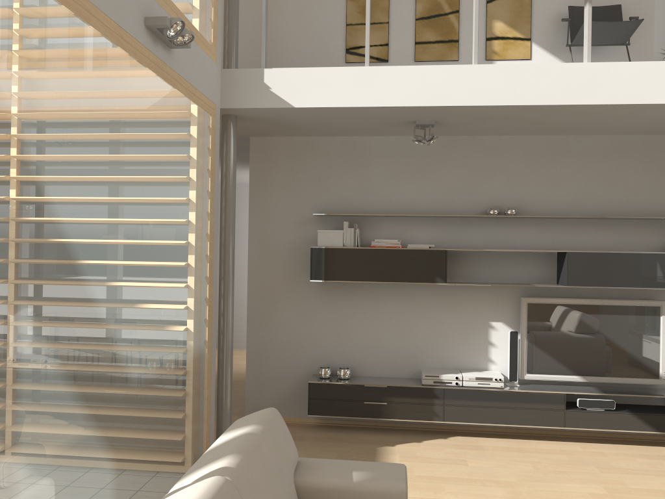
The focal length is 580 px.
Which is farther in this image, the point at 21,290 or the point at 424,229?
the point at 424,229

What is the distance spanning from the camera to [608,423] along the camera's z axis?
4.85 metres

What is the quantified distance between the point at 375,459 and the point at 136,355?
2.28 meters

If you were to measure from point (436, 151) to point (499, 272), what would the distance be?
1254 mm

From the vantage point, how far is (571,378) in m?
5.08

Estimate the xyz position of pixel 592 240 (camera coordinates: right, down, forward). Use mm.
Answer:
(2328, -78, 5154)

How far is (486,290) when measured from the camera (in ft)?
17.2

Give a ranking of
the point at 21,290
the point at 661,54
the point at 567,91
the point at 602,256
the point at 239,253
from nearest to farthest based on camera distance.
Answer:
the point at 21,290 → the point at 567,91 → the point at 602,256 → the point at 661,54 → the point at 239,253

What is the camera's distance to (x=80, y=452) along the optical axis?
8.27 feet

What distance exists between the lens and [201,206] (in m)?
4.03

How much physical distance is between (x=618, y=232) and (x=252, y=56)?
373 cm

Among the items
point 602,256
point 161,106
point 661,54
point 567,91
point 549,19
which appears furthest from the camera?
point 661,54

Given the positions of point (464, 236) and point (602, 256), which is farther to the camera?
point (464, 236)

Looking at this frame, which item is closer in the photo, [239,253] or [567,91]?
[567,91]

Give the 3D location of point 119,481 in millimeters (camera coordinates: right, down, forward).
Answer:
(-1066, 1157, 2879)

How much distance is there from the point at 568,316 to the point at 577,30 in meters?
2.49

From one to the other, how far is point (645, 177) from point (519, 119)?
1426 mm

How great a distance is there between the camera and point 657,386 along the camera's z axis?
16.7ft

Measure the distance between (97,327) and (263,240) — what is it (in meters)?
2.91

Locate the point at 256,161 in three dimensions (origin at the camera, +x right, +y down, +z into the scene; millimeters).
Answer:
(-728, -839, 5494)

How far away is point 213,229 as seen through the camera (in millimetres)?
4286

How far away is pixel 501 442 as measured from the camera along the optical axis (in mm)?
4971

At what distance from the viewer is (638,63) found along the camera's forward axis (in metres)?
4.07
